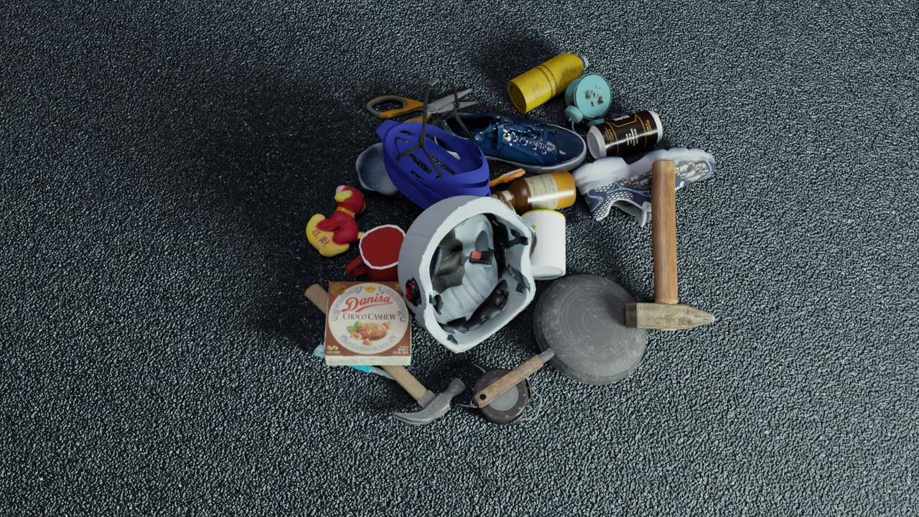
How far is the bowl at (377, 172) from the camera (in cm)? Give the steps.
Opposite edges: (372, 145), (390, 195)
Real size parallel to the image plane ≈ 10.1 cm
Size in pixels = √((390 - 372)² + (195 - 145)²) = 53 px
Focal length ≈ 660 px
Depth = focal length · real size / size in pixels = 660 · 10.1 / 53 = 125.8 cm
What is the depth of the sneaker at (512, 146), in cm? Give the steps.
Opposite edges: (437, 124), (586, 154)
Real size parallel to the image plane ≈ 28.6 cm
Size in pixels = √((586 - 437)² + (154 - 124)²) = 152 px
Depth = focal length · real size / size in pixels = 660 · 28.6 / 152 = 124.2 cm
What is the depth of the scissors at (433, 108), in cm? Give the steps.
Opposite edges: (368, 110), (478, 101)
Real size parallel to the image plane ≈ 22.0 cm
Size in pixels = √((478 - 368)² + (110 - 101)²) = 110 px
Depth = focal length · real size / size in pixels = 660 · 22.0 / 110 = 132.0 cm
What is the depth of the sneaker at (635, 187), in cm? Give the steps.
Opposite edges: (576, 187), (715, 166)
Real size parallel to the image plane ≈ 26.1 cm
Size in pixels = √((715 - 576)² + (187 - 166)²) = 141 px
Depth = focal length · real size / size in pixels = 660 · 26.1 / 141 = 122.2 cm
